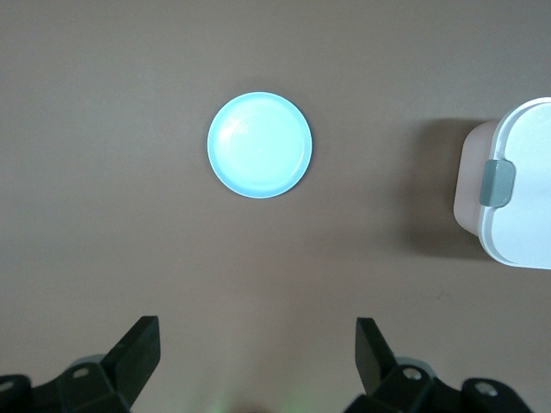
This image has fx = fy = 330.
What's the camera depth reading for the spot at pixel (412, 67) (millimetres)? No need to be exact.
580 mm
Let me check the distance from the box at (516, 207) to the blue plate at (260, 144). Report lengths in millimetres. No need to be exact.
408 mm
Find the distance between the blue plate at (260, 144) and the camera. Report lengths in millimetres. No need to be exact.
602 mm
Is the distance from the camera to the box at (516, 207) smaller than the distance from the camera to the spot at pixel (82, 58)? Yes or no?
yes
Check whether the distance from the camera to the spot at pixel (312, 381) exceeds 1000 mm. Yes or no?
no
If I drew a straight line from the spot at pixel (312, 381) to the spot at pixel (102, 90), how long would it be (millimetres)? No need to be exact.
703 mm
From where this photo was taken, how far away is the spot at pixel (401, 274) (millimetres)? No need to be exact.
648 mm
